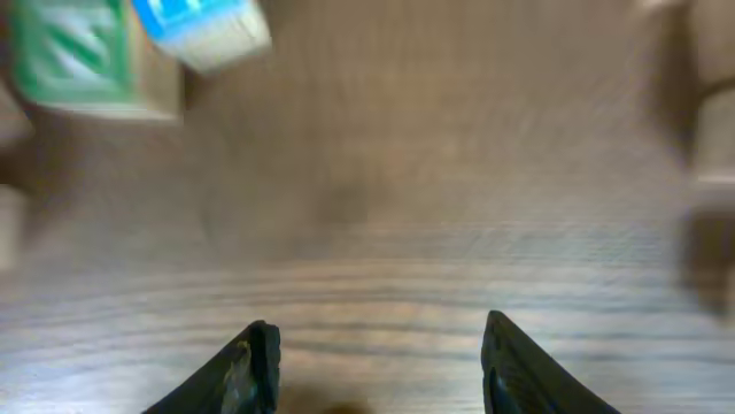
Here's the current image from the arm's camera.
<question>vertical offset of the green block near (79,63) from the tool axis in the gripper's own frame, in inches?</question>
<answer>up: 2.5</answer>
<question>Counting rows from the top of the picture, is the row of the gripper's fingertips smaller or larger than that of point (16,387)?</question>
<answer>smaller</answer>
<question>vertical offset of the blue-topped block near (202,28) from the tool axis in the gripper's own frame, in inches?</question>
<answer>up: 2.8</answer>
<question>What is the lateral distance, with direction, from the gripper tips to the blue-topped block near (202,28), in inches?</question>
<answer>left: 1.8</answer>
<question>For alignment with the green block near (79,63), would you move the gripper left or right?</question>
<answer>left</answer>
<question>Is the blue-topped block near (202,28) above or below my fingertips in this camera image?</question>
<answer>above</answer>
